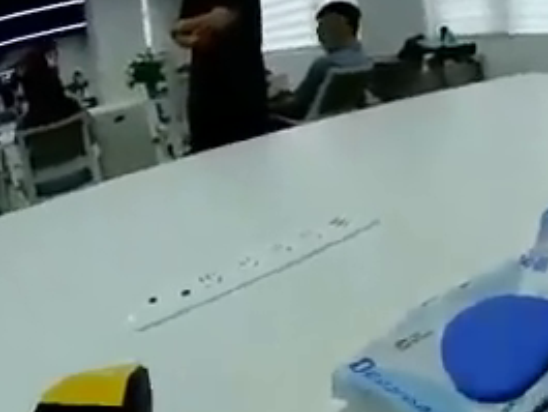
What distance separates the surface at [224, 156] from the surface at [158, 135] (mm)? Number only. 2525
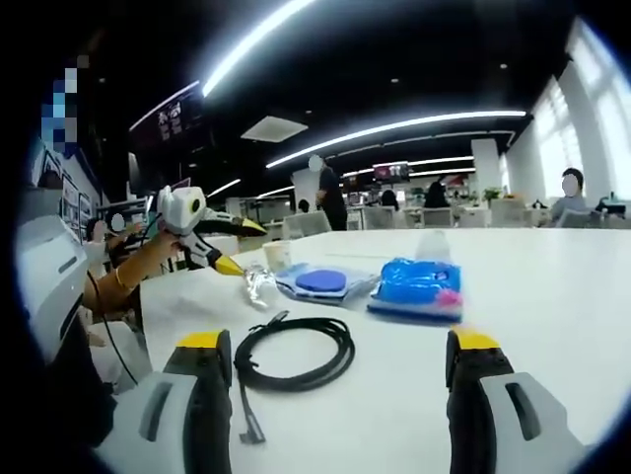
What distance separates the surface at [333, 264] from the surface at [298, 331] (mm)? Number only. 335
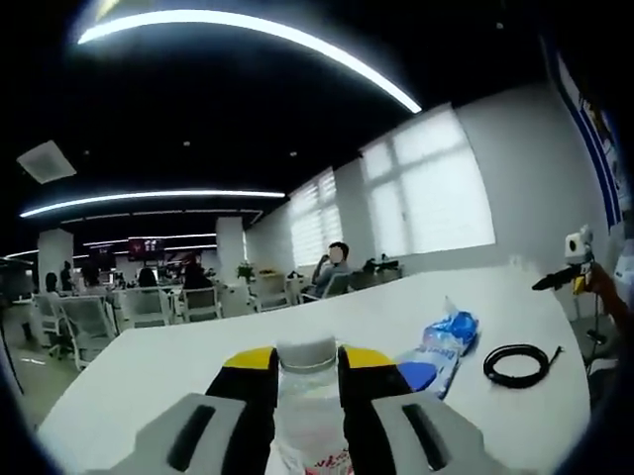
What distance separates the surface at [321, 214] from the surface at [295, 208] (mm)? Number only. 1006
